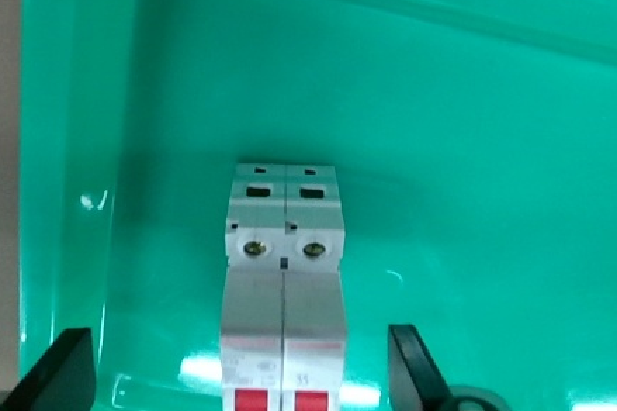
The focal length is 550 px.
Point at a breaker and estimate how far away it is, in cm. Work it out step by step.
Location: (283, 330)
Opposite edges: (222, 308), (343, 308)
Size in pixels = 343 - 222 = 121 px
Actual size ≈ 3.5 cm
Distance = focal length * actual size / size in pixels = 550 * 3.5 / 121 = 15.9 cm
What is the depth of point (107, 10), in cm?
16.3
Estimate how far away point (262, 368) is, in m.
0.155
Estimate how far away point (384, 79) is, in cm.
18.5
